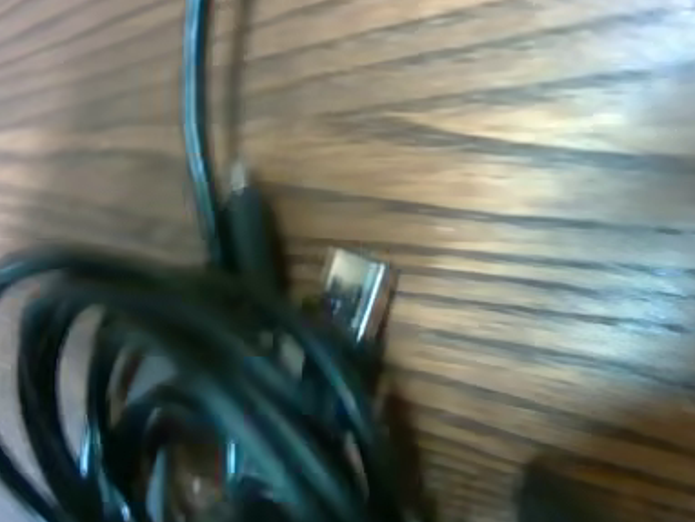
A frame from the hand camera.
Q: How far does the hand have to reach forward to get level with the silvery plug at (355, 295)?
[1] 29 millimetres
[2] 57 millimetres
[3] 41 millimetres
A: [1]
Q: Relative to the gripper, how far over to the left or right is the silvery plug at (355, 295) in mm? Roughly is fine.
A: left by 11 millimetres
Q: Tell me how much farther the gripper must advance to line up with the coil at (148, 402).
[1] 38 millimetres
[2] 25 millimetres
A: [1]
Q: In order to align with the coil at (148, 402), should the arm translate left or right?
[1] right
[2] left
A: [2]
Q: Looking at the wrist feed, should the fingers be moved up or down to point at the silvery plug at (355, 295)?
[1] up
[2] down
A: [1]
